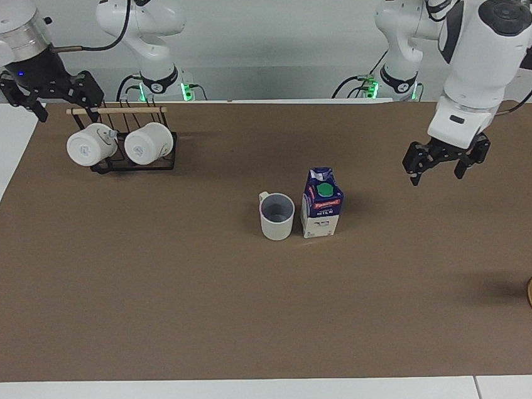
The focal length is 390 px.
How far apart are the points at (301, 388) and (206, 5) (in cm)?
147.3
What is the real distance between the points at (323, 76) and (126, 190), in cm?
124.1
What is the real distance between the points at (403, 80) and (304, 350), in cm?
91.4
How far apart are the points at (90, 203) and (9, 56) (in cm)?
55.8
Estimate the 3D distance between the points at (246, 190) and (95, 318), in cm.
46.2
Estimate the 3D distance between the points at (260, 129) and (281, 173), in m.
0.18
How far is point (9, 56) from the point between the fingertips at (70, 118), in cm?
18.9
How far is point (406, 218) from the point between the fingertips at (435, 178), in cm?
25.9
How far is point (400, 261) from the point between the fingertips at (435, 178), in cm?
26.6
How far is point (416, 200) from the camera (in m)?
1.04
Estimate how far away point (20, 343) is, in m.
0.81
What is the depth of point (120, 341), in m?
0.81
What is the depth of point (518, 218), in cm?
101.4
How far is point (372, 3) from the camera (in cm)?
162.7
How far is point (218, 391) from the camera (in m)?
0.77
